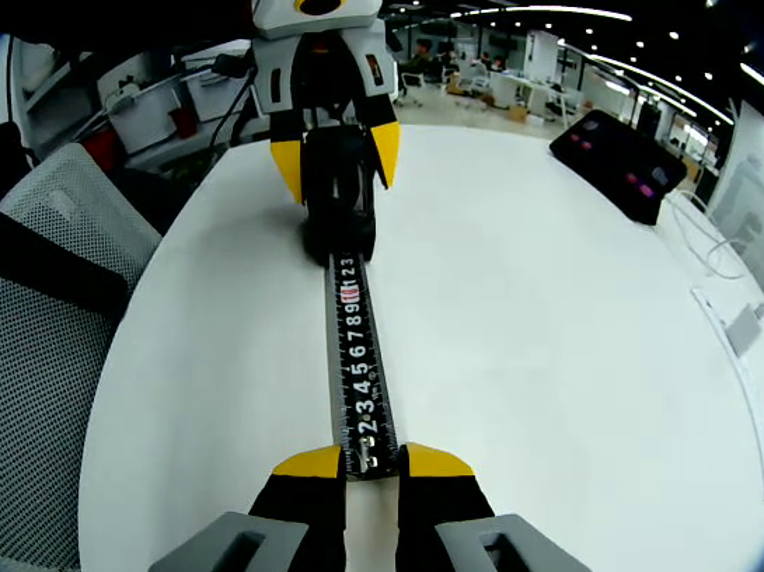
(1) What's the actual width across the tape measure? (in cm)
Solution: around 2.6 cm
